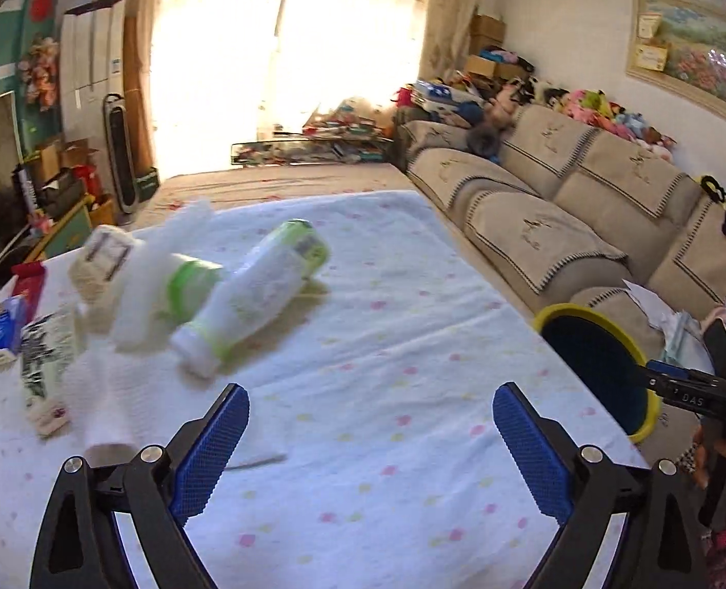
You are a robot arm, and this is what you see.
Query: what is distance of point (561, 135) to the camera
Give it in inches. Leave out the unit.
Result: 57.1
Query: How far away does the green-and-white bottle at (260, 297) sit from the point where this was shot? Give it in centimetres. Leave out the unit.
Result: 22.0
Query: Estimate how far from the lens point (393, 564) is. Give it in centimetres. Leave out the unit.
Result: 12.6
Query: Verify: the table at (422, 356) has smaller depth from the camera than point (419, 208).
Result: Yes.
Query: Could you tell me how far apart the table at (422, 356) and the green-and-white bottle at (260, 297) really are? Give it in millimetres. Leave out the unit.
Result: 132
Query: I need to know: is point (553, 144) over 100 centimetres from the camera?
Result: Yes.
